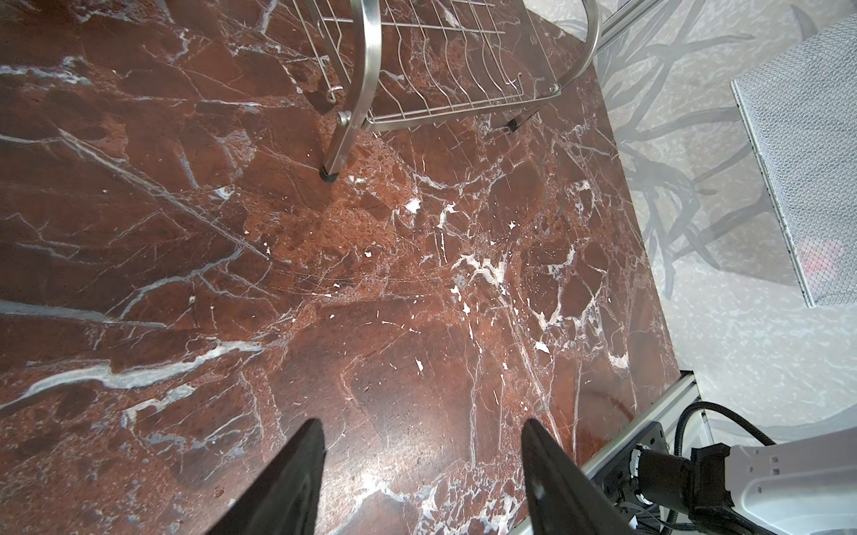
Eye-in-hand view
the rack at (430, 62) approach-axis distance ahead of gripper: 40 cm.
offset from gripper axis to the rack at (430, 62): 1 cm right, 14 cm up.
